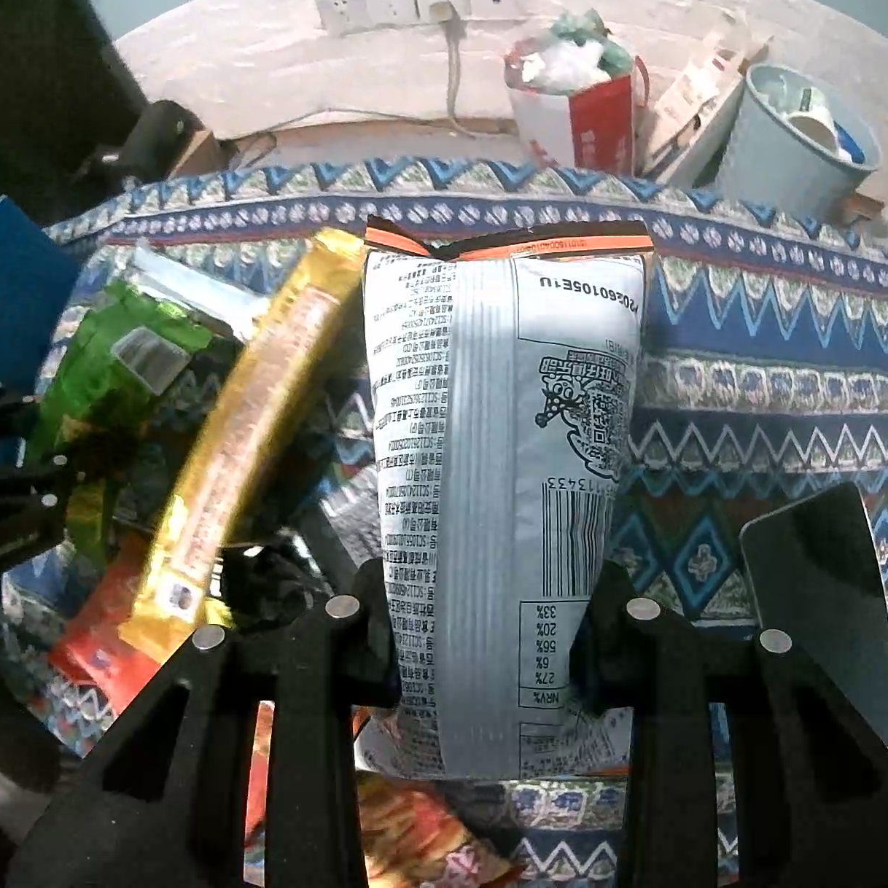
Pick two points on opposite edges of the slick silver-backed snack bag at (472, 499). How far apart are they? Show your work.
Real span ≈ 4.7 cm
Endpoints: (379, 498), (613, 501)
Span in pixels = √((613 − 379)² + (501 − 498)²) = 234 px
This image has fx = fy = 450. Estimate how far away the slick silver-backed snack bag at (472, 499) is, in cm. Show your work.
Depth = focal length × real span / span in pixels = 450 × 4.7 / 234 = 9.0 cm
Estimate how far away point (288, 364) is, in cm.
16.5
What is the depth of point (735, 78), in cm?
41.5
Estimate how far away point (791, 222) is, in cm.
19.5
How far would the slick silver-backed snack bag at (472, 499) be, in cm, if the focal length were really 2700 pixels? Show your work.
Depth = focal length × real span / span in pixels = 2700 × 4.7 / 234 = 54.2 cm
